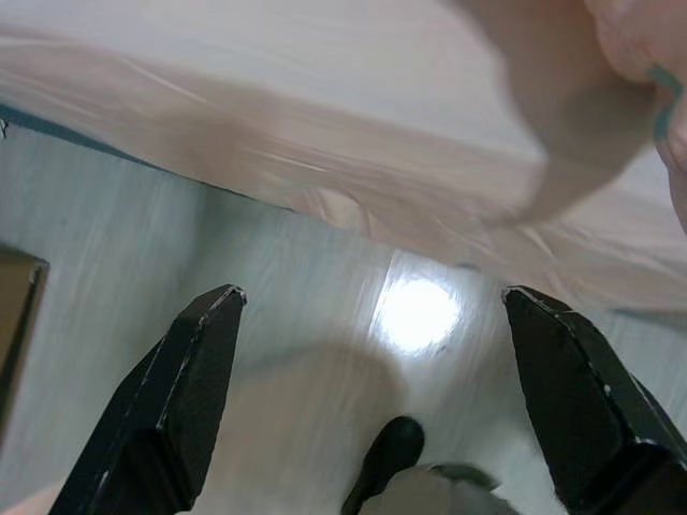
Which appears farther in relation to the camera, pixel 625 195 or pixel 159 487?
pixel 625 195

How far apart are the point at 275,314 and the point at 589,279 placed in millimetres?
461

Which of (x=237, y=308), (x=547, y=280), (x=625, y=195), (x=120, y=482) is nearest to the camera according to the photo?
(x=120, y=482)

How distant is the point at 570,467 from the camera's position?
79 millimetres

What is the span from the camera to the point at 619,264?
1.014 ft

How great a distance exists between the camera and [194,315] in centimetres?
8.9

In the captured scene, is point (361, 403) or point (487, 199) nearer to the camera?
point (487, 199)

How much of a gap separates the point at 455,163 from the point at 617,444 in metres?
0.235

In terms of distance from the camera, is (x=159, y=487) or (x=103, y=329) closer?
(x=159, y=487)

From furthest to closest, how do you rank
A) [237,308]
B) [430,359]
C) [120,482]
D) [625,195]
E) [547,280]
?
[430,359], [547,280], [625,195], [237,308], [120,482]

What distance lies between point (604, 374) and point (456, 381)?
2.035 ft

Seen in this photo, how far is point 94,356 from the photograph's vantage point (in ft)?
2.355

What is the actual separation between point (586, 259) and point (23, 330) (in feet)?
2.314

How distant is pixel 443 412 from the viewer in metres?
0.654

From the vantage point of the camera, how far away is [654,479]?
0.067 m

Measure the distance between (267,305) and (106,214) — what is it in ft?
1.052

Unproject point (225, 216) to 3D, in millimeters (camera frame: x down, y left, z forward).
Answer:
(-62, 195, 717)

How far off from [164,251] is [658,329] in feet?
2.543

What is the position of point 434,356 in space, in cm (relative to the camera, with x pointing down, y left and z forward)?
(15.6, -13.5, 66.5)

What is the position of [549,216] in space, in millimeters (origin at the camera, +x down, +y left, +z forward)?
(-25, -133, 285)

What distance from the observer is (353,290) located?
687 millimetres

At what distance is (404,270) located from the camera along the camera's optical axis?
683mm

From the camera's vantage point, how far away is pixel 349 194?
0.423m
